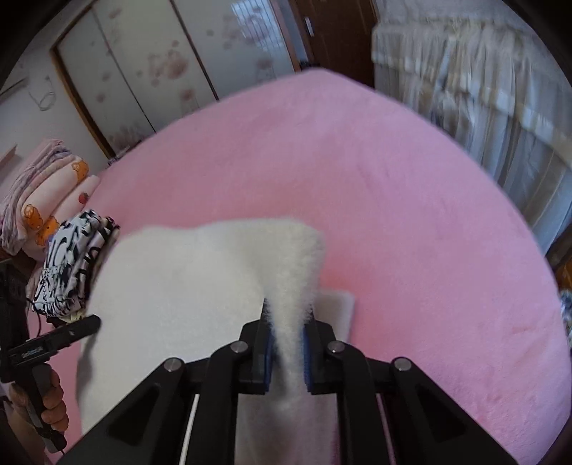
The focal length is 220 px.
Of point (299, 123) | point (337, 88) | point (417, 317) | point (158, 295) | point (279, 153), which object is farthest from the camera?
point (337, 88)

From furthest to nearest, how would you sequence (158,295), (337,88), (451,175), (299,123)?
(337,88)
(299,123)
(451,175)
(158,295)

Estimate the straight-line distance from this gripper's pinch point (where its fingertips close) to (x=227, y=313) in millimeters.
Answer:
55

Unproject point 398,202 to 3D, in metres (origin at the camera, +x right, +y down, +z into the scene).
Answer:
(0.123, -0.048, 0.215)

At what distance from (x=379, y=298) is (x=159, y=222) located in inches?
14.78

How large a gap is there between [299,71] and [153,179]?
1.575 metres

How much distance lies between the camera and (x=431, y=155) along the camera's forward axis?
243mm

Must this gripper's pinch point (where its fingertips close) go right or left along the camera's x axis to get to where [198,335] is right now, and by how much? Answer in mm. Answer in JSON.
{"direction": "left", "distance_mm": 71}

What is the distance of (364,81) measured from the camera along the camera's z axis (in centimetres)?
187.3

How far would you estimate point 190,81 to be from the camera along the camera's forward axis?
4.346 ft

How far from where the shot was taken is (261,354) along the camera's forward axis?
7.7 centimetres

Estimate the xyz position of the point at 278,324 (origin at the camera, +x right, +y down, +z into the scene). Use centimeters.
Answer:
(-0.4, 3.9, 10.5)

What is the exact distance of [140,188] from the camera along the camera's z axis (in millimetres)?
533

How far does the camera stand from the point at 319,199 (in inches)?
9.95

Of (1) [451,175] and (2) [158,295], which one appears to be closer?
(2) [158,295]

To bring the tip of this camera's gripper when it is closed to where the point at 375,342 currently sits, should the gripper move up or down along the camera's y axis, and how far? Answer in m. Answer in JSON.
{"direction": "down", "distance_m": 0.037}

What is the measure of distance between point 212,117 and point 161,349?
35.16 inches

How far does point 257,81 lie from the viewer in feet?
4.678

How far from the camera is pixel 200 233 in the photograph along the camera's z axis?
0.715ft

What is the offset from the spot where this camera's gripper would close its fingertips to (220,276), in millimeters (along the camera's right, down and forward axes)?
(-58, -11, 50)

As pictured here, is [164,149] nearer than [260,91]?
Yes

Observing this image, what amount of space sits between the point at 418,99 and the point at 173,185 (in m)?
1.088

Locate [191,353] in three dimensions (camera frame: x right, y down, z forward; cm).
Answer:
(-7.6, 8.5, 14.7)

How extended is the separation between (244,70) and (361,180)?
178.6 cm

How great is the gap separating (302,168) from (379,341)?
0.814ft

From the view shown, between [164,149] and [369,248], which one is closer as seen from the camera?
[369,248]

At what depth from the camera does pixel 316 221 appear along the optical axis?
0.234 m
